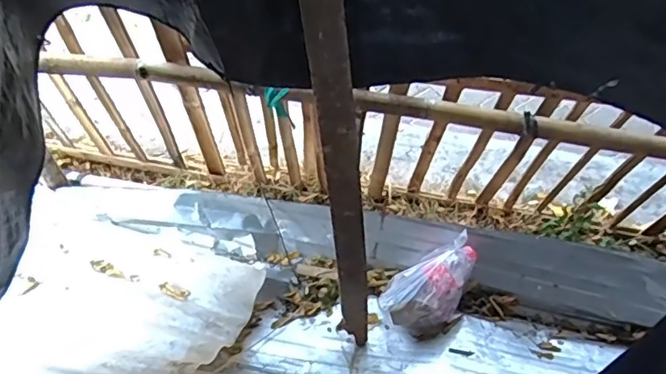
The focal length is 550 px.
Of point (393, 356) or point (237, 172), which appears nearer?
point (393, 356)

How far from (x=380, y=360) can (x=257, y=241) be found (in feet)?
1.237

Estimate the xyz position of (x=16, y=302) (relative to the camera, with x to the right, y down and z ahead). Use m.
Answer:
(-0.682, 0.249, 1.175)

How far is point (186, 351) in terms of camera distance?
3.399 ft

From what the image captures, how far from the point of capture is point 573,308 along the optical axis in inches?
46.60

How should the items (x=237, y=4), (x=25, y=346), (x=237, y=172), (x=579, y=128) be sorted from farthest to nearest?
1. (x=237, y=172)
2. (x=25, y=346)
3. (x=579, y=128)
4. (x=237, y=4)

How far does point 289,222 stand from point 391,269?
0.826 feet

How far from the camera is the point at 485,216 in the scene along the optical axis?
1.357m

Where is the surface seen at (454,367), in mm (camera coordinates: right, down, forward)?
(240, 359, 1080)

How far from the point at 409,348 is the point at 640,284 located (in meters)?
0.504

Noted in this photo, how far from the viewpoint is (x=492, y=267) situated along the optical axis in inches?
47.13

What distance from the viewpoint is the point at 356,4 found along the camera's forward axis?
684mm

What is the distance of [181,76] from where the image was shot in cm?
101.3

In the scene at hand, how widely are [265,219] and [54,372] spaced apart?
50.1 cm

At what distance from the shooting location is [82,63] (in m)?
1.026

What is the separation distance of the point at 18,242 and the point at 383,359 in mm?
701

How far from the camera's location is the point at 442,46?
741mm

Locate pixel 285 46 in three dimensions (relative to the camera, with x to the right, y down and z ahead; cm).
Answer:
(-6.2, -18.0, 69.9)

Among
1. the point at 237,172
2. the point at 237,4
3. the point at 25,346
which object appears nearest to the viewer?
the point at 237,4

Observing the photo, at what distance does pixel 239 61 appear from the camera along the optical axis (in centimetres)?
73.9

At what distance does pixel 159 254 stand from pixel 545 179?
40.33 inches

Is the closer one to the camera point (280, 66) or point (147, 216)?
point (280, 66)
